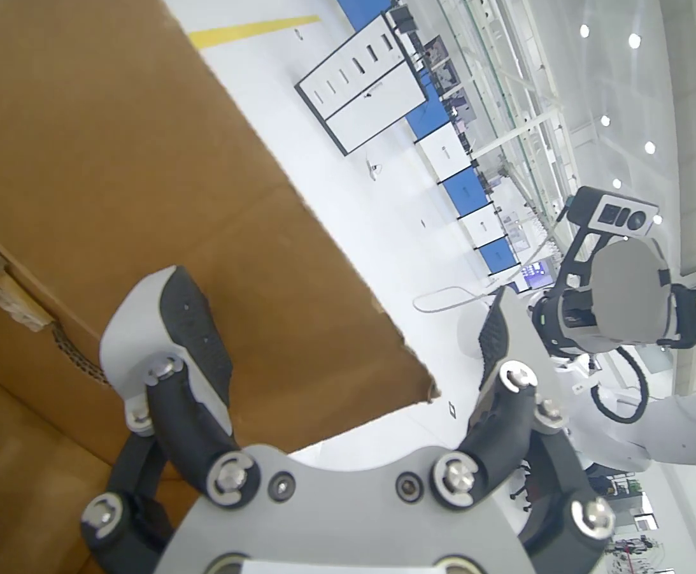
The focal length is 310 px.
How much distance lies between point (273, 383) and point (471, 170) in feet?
21.13

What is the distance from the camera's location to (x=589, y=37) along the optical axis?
4.67 m

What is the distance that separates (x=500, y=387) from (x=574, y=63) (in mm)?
7634

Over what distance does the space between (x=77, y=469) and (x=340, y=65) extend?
2.76 metres

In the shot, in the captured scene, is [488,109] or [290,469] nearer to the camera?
[290,469]

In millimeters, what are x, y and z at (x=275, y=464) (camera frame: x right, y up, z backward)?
(-15, -37, -63)

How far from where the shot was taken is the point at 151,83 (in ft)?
0.27

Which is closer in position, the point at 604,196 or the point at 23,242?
the point at 23,242

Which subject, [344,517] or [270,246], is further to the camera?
[270,246]

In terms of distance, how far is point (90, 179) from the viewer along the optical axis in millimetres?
99

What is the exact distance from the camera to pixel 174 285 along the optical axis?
0.314 ft

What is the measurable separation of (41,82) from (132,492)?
0.12 metres

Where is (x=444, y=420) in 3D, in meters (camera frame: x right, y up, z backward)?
(0.732, -1.020, -2.348)

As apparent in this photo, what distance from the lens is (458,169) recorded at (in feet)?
18.64

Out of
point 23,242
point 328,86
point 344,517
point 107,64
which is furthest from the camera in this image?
point 328,86

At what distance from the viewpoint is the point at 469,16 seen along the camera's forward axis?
4988 millimetres

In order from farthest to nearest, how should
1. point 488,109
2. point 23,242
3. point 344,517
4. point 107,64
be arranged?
point 488,109
point 23,242
point 107,64
point 344,517

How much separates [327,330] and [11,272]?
138 millimetres

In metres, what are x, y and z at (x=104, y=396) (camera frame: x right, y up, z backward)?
(-0.147, -0.066, -0.177)

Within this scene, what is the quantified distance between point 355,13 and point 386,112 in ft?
11.38

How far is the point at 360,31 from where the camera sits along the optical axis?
6.799ft

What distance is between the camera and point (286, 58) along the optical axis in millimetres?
2539

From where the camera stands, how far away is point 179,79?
0.272 feet
